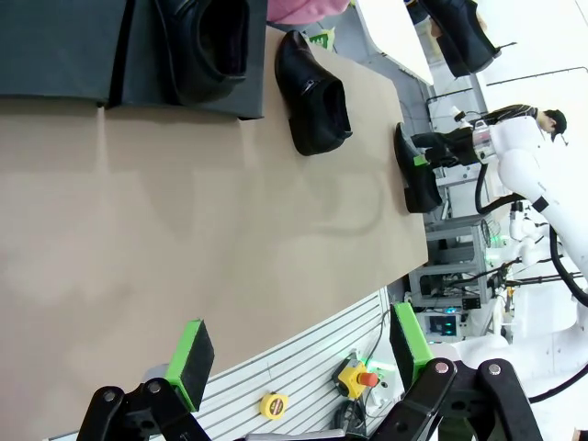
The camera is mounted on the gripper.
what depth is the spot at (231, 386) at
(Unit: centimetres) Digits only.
60.6
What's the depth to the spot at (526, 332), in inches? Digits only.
103.4
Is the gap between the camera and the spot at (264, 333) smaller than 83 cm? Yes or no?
Yes.
